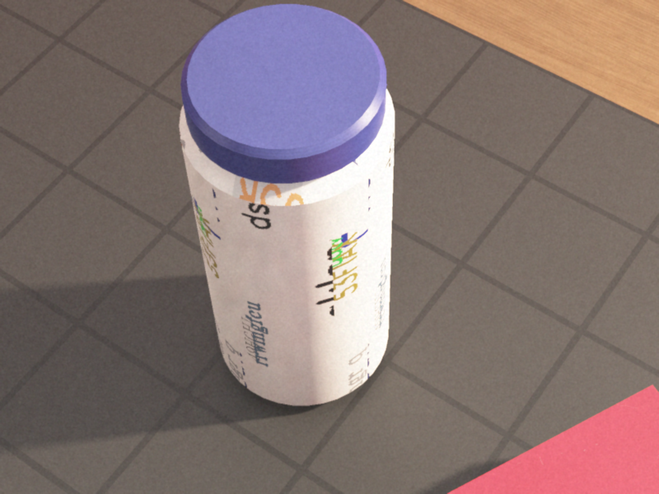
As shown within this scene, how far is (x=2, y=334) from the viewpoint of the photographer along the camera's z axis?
1.606 feet

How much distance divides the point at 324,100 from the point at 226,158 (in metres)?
0.032

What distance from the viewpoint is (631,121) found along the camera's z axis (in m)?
0.542

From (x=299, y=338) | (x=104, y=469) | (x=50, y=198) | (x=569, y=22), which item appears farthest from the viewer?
(x=569, y=22)

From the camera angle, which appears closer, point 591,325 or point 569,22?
point 591,325

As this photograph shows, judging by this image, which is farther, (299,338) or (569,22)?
(569,22)

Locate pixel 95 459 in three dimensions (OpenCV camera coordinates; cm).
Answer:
(-8.5, 7.7, 45.9)

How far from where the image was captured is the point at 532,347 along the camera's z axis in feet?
1.578

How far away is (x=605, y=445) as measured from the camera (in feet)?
1.352

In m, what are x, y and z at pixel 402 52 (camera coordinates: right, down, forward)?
(0.033, -0.087, 0.567)

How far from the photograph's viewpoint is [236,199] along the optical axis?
0.363 metres

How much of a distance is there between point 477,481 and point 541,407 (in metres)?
0.070

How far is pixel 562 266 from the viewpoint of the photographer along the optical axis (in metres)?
0.501

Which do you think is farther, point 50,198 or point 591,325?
point 50,198

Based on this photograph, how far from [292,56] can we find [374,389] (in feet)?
0.509

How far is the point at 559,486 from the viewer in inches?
15.93

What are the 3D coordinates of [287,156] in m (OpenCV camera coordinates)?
(-0.011, -0.025, 0.346)

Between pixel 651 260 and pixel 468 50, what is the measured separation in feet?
0.430

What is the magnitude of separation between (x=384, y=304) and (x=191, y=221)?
0.110 meters

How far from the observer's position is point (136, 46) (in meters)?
0.573

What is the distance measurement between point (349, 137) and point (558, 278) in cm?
17.6

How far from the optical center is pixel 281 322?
41.4cm

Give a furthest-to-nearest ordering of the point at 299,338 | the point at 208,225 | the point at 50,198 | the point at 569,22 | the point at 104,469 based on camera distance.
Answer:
the point at 569,22 > the point at 50,198 > the point at 104,469 > the point at 299,338 > the point at 208,225
